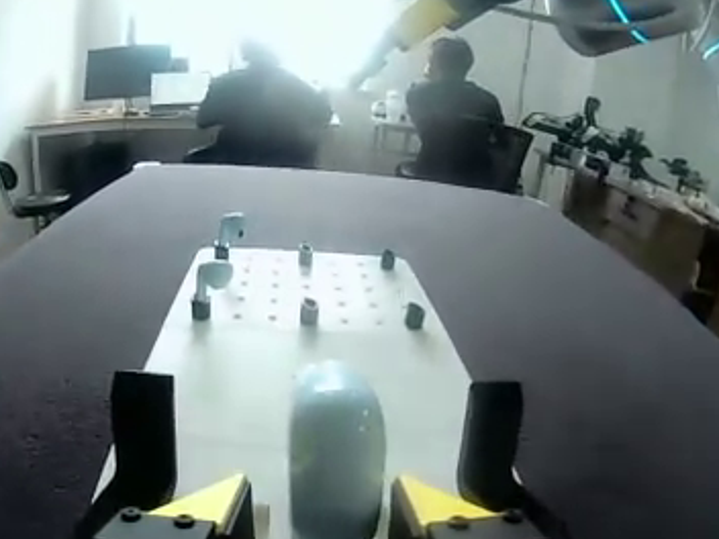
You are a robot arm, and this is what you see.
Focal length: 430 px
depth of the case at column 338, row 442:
4 inches.
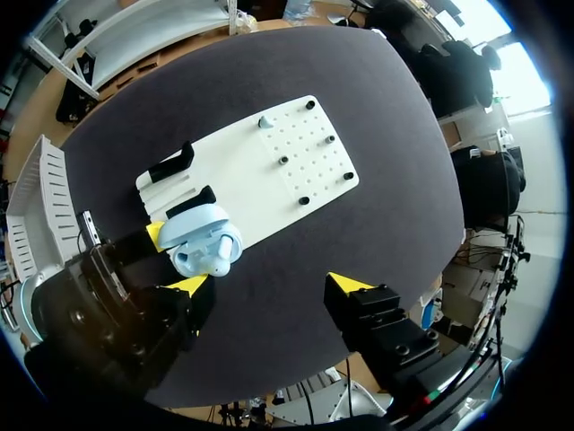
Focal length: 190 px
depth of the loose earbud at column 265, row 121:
8 inches.
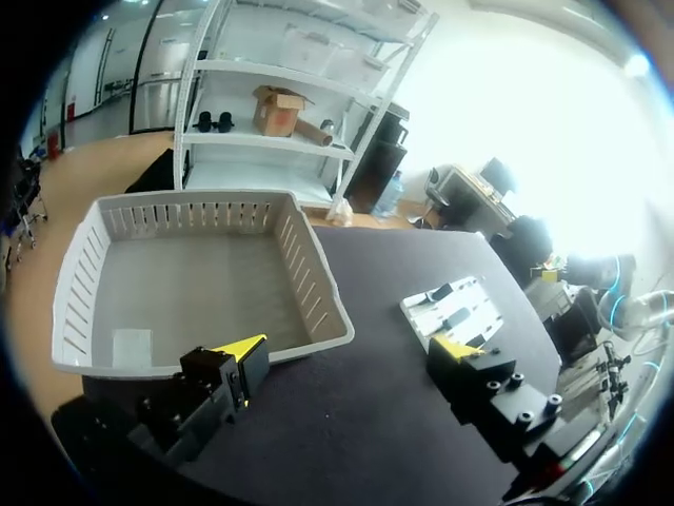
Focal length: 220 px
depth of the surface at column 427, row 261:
19 inches.
